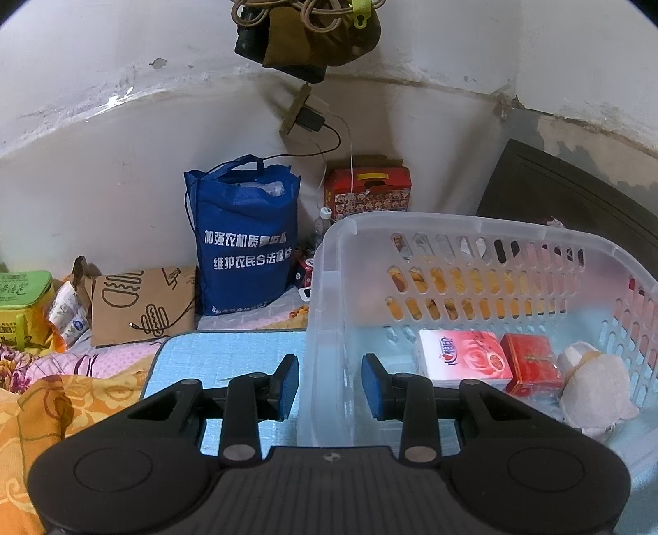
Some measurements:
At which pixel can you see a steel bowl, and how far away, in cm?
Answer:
not in view
Find the depth of the red box at [533, 362]. Report lengths in cm. Digits only.
Answer:
19.8
Looking at this photo, what's the depth of the pink tissue pack, in cm? Digits only.
Answer:
21.1
Give the pixel coordinates of the light blue mat.
Answer:
[230, 354]
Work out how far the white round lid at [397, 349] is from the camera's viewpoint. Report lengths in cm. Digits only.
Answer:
can't see any white round lid
